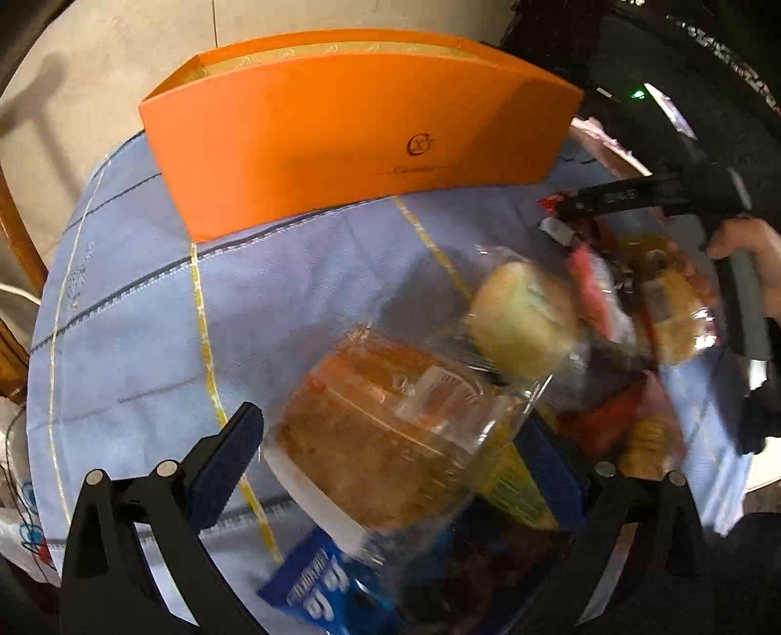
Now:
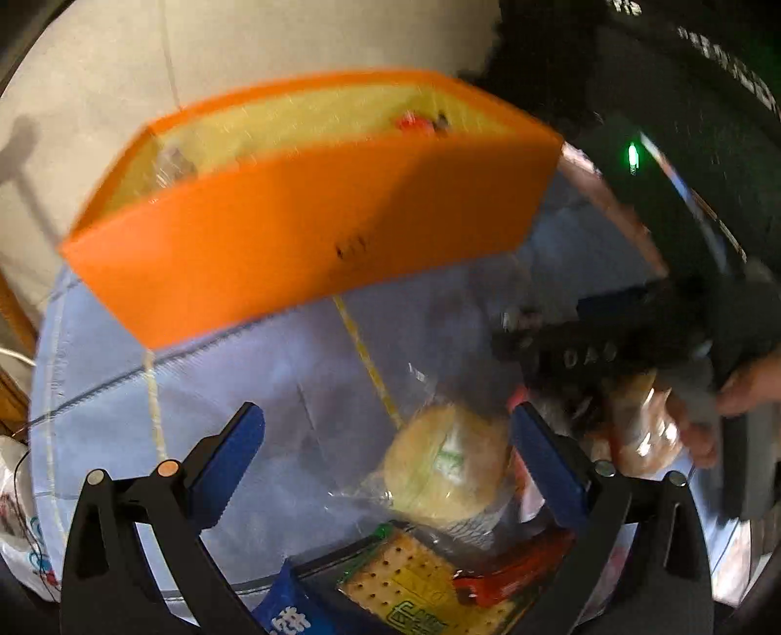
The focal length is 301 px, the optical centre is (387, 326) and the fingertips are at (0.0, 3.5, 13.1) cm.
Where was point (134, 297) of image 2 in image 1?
[201, 167]
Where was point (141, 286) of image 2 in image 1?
[212, 154]
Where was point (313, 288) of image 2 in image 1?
[376, 186]
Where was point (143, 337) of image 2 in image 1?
[194, 222]
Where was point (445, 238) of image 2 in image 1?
[489, 157]
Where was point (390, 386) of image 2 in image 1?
[455, 265]
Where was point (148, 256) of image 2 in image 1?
[224, 122]
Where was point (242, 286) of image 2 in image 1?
[312, 171]
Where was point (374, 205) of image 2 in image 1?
[443, 110]
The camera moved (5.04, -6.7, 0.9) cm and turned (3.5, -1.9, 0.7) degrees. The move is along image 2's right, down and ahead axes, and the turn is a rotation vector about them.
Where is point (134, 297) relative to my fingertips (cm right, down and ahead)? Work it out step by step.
In image 1: (201, 167)
Lens distortion: too large to triangulate
Estimated depth ~ 14.2 cm
Right of the camera ~ -16.2 cm
Down from the camera ~ -1.8 cm
From the fingertips = (right, down, depth) - fingertips = (-16.2, -1.8, 14.2) - (0.0, 3.5, 13.1) = (-16.2, -5.3, 1.1) cm
If I closed now, would that point be between the fingertips? no
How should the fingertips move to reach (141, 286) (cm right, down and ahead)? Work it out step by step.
In image 1: (212, 154)
Lens distortion: too large to triangulate
Estimated depth ~ 13.9 cm
Right of the camera ~ -15.2 cm
Down from the camera ~ -2.5 cm
From the fingertips = (right, down, depth) - fingertips = (-15.2, -2.5, 13.9) - (0.0, 3.5, 13.1) = (-15.2, -6.0, 0.8) cm
If I closed now, would that point be between the fingertips? no
